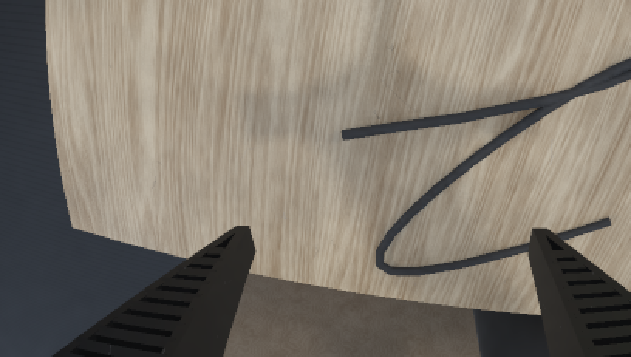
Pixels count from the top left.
Which has the larger distance to the camera, pixel (118, 268) or pixel (255, 127)?
=> pixel (118, 268)
Which has the larger distance to the camera, pixel (268, 136) or pixel (6, 249)?
=> pixel (6, 249)
Which has the larger distance to the camera, pixel (25, 350) or pixel (546, 169)?
=> pixel (25, 350)
Range to pixel (265, 141)? Roughly is fine. Spell it out.
=> two hundred seventy-one millimetres
